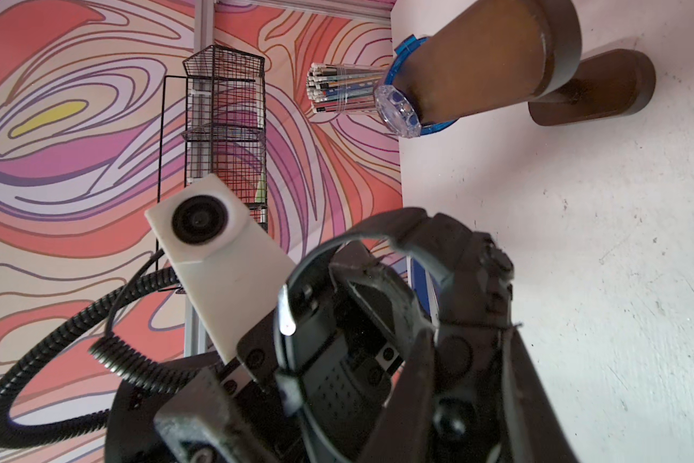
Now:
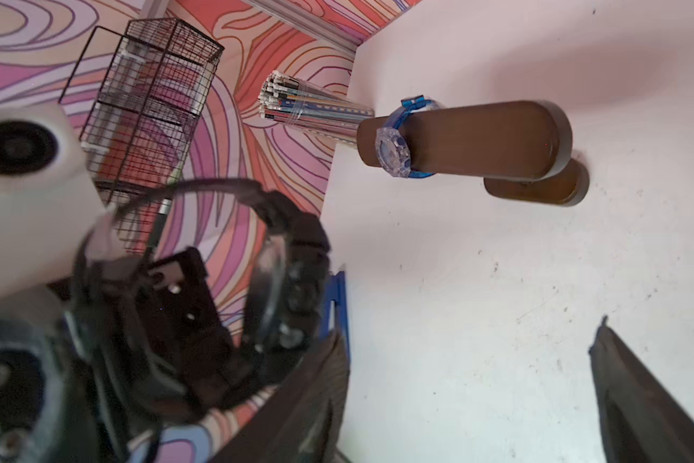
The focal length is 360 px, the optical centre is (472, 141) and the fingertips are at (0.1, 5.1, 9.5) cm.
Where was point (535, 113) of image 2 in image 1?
out of view
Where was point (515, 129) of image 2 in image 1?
[495, 34]
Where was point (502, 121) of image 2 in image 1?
[480, 30]
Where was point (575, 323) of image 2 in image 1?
[670, 255]
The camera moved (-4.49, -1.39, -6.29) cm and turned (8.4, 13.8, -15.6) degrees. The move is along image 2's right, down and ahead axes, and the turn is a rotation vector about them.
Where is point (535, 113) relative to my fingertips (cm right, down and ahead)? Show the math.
In image 1: out of view, so can't triangulate
Depth by eye: about 21.3 cm
Right of the camera = (x - centre x) * depth / focal length = (535 - 472) * 21.3 / 360 = 3.7 cm
Down from the camera = (y - centre y) * depth / focal length = (113 - 141) * 21.3 / 360 = -1.7 cm
Offset = (right, down, depth) - fingertips = (3.7, -1.7, 21.3) - (0.1, 5.1, 9.5) = (3.6, -6.8, 11.8) cm
If I closed now, would that point be between the fingertips? no
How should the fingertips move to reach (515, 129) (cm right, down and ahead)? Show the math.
In image 1: (495, 34)
Lens distortion: small
Corrected for the turn = (495, 34) rotated by (-8.4, -13.8, 15.6) degrees = (430, 87)
Parallax in x = 430 - 515 = -85 px
Pixels from centre = 430 - 472 = -42 px
Depth = (focal length * move right - pixels from centre * move ahead) / parallax = (360 * (-4.49) - (-42) * (-6.29)) / (-85) = (-1616.4 - 264.18) / (-85) = -1880.58 / (-85) = 22.1 cm
Right of the camera = (x - centre x) * depth / focal length = (515 - 472) * 22.1 / 360 = 2.6 cm
Down from the camera = (y - centre y) * depth / focal length = (129 - 141) * 22.1 / 360 = -0.7 cm
Offset = (right, down, depth) - fingertips = (2.6, -0.7, 22.1) - (0.1, 5.1, 9.5) = (2.5, -5.8, 12.6) cm
If I closed now, would that point be between the fingertips? no
